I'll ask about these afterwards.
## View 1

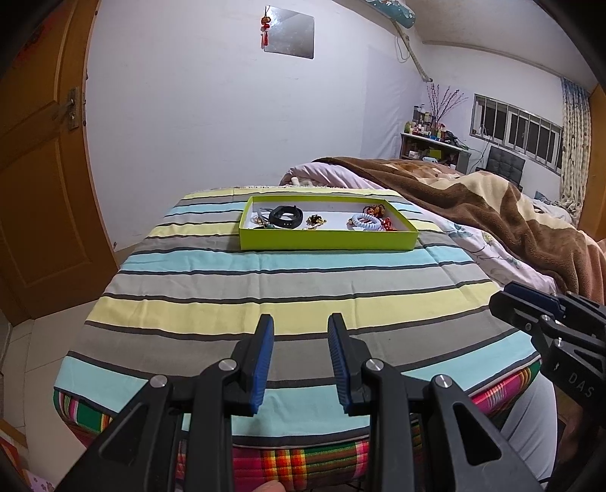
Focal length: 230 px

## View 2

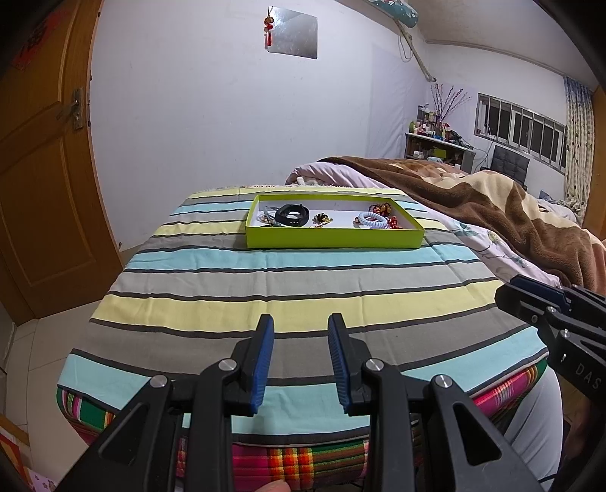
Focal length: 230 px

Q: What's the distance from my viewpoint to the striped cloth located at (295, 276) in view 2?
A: Approx. 286 millimeters
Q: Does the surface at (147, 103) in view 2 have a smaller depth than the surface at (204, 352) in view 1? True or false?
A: False
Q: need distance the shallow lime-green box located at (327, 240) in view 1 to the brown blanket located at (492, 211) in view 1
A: Approx. 750 millimeters
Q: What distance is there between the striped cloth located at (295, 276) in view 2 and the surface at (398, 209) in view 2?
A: Approx. 270 millimeters
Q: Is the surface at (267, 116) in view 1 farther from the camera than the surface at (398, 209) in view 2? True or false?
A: True
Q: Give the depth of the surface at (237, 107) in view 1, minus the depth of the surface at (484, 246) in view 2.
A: 675 millimeters
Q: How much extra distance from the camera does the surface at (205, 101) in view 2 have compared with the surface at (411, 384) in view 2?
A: Approx. 951 millimeters
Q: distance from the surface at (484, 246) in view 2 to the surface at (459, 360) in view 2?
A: Approx. 468 millimeters
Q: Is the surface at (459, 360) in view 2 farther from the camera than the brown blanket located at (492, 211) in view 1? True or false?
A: False
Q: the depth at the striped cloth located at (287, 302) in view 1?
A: Approx. 252 millimeters
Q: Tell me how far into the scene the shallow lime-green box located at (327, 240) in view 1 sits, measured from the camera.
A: Approx. 333 millimeters
